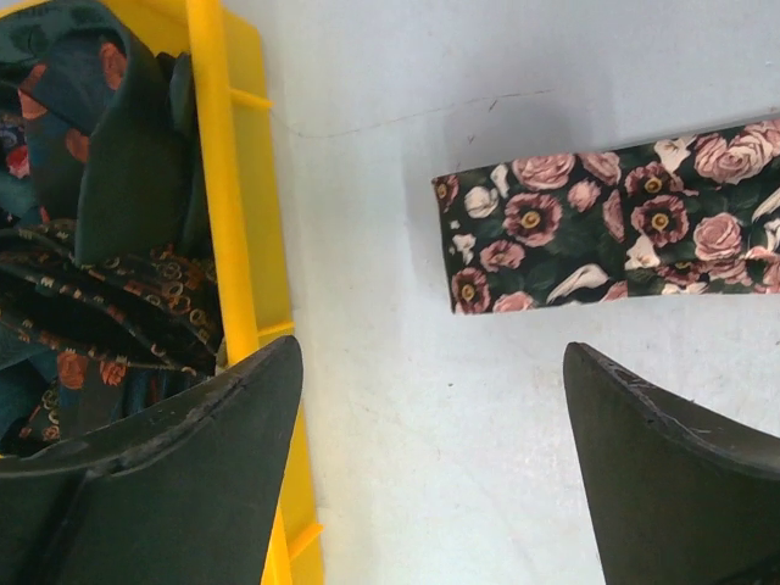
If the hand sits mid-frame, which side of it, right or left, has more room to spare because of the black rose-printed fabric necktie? left
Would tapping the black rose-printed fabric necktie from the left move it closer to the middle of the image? no
